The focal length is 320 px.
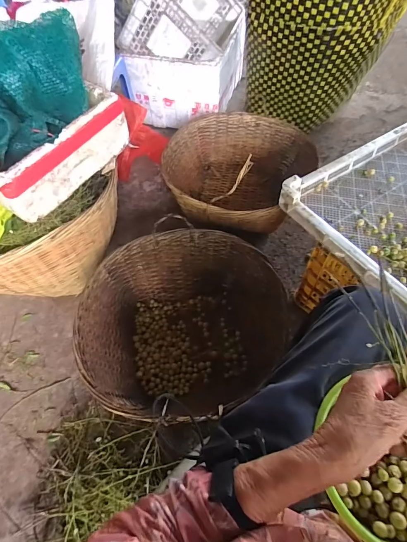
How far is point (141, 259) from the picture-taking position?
3.186 feet

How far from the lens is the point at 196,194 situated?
1.325m

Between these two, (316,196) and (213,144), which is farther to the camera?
(213,144)

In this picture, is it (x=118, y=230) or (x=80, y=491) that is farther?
(x=118, y=230)

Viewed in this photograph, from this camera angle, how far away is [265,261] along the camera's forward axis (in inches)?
33.83

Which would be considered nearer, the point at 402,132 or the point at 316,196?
the point at 316,196

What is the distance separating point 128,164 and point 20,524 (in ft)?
3.871

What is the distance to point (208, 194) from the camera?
51.72 inches

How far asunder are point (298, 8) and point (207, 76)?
41.7cm

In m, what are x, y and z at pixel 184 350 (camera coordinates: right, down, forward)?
(-0.055, 0.230, 0.935)

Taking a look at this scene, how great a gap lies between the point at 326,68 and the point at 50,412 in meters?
1.585

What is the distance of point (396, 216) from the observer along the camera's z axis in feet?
2.751

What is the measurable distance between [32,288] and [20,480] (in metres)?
0.476

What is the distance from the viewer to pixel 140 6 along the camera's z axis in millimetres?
1272

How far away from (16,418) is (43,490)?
0.664 ft

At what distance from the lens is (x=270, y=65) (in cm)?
138.2

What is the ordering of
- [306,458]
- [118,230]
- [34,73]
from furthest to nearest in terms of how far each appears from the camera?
[118,230]
[34,73]
[306,458]

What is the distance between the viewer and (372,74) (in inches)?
91.68

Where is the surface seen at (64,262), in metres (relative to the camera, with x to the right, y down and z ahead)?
(-0.373, -0.023, 0.863)

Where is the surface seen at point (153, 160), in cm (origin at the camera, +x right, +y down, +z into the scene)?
(-22.5, -49.9, 145.5)

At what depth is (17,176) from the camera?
1.933 feet

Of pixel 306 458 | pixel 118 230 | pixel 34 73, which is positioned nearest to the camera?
pixel 306 458

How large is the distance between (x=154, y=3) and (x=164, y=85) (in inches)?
11.58
